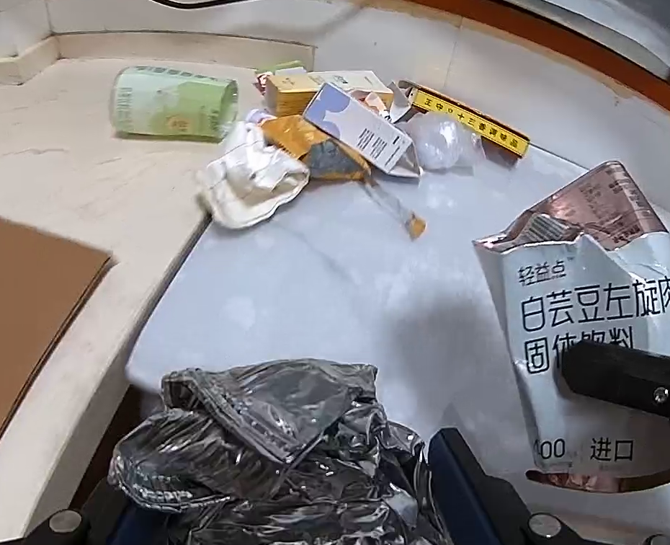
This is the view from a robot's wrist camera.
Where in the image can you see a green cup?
<173, 104>

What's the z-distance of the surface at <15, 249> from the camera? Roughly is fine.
27 cm.

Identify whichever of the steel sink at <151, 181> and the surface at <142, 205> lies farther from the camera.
No steel sink visible.

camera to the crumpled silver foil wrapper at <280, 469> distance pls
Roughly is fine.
8 cm.

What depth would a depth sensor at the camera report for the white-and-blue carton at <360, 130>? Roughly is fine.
35 cm.

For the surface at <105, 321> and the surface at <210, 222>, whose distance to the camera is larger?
The surface at <210, 222>.

